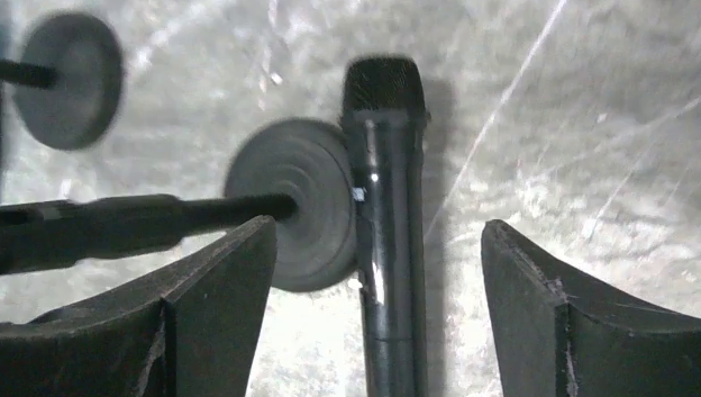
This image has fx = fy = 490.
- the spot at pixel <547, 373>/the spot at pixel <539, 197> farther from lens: the spot at pixel <539, 197>
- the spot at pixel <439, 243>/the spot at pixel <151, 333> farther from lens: the spot at pixel <439, 243>
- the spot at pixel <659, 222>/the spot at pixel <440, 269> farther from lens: the spot at pixel <440, 269>
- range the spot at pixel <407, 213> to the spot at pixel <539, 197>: 0.072 m
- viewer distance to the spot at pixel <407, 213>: 0.254 m
